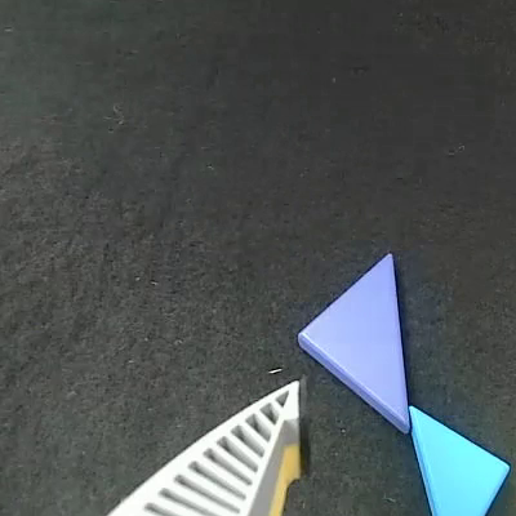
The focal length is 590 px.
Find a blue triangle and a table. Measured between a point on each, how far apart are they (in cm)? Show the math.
Blue triangle: at (457, 476), depth ~ 17.3 cm
Table: at (133, 147), depth ~ 25.2 cm
Difference across the image ~ 16.9 cm
Depth difference = 25.2 - 17.3 = 7.9 cm
Distance = sqrt(difference across the image**2 + depth difference**2) = sqrt(16.9**2 + 7.9**2) = 18.7 cm
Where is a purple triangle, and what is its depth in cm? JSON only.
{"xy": [363, 342], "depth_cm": 19.3}
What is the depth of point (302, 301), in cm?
21.1
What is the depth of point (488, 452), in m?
0.183
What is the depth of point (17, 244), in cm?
22.8
